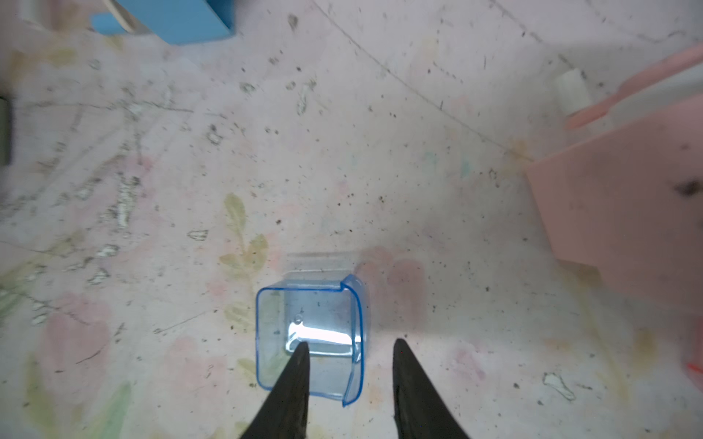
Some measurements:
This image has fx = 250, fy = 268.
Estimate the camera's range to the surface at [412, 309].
approximately 5.8 inches
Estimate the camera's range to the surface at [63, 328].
approximately 7.0 inches
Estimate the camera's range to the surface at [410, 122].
approximately 6.0 inches
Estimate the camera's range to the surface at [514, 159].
approximately 5.6 inches
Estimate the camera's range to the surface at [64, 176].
approximately 7.2 inches
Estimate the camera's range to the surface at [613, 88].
approximately 5.4 inches
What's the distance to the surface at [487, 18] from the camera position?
approximately 5.8 inches
